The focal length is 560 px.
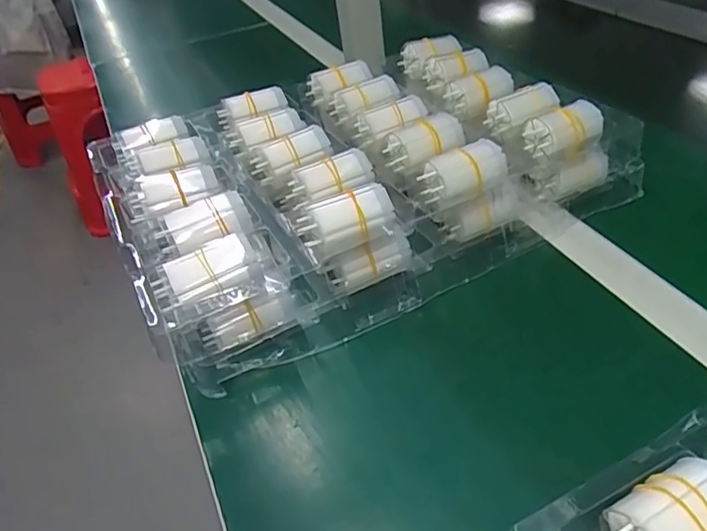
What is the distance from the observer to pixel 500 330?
1.458 ft

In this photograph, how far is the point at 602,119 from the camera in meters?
0.448

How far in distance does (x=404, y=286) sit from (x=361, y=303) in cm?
3.5

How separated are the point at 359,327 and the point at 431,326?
0.203ft

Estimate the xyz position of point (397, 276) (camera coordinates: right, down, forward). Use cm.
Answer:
(3.4, 0.8, 41.8)

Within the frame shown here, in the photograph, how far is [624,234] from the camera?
160.3 centimetres

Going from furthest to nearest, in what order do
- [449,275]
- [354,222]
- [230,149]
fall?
[230,149]
[449,275]
[354,222]

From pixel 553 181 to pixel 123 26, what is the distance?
163.4cm

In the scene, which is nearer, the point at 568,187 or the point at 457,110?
the point at 568,187

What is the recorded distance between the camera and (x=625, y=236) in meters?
1.603

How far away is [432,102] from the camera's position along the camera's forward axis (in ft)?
1.821

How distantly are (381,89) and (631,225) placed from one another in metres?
1.334

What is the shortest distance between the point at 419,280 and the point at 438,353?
6.3 centimetres

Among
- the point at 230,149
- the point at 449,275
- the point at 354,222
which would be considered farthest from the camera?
the point at 230,149

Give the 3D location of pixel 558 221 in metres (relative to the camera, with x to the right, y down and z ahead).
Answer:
(0.173, -0.037, 0.463)

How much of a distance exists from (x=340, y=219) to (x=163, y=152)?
7.49 inches

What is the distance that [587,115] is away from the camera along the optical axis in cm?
44.4

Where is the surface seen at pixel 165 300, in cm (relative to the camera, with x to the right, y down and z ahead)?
(-11.8, 2.2, 35.9)

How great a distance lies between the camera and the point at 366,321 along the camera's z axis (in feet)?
1.318

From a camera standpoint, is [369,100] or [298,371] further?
[369,100]

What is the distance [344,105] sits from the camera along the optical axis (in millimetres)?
530

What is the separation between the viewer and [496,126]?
484mm

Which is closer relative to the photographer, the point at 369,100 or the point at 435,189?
the point at 435,189
